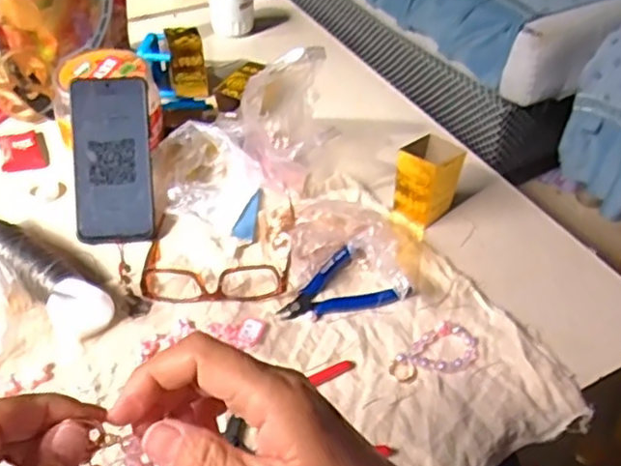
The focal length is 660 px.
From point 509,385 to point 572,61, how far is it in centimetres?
83.4

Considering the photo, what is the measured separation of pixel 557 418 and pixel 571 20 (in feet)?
2.65

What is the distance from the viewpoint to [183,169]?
684 millimetres

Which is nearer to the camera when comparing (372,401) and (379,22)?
(372,401)

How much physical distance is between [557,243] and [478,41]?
67.3 centimetres

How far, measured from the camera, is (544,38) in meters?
1.14

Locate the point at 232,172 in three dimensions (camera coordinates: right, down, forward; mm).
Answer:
(-79, -61, 665)

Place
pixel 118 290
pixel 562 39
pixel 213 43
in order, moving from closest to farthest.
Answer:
1. pixel 118 290
2. pixel 213 43
3. pixel 562 39

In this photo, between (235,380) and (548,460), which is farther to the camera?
(548,460)

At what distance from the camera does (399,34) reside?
4.727 ft

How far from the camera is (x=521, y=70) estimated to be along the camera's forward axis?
118.2cm

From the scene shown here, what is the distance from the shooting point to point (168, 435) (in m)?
0.28

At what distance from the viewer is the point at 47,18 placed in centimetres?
77.0

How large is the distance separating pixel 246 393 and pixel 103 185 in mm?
417

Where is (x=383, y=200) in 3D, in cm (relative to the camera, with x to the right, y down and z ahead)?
(7.8, -3.4, 70.2)

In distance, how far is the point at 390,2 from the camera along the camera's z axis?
55.29 inches

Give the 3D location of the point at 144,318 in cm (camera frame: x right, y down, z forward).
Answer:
(-14.5, 7.5, 57.8)

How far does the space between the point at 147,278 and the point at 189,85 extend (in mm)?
306

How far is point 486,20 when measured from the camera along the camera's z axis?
121.3 centimetres

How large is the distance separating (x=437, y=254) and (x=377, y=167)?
0.14 m

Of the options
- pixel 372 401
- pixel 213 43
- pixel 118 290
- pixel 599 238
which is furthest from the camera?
pixel 599 238

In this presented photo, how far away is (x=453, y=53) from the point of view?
4.249 feet

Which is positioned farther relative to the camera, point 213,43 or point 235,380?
point 213,43
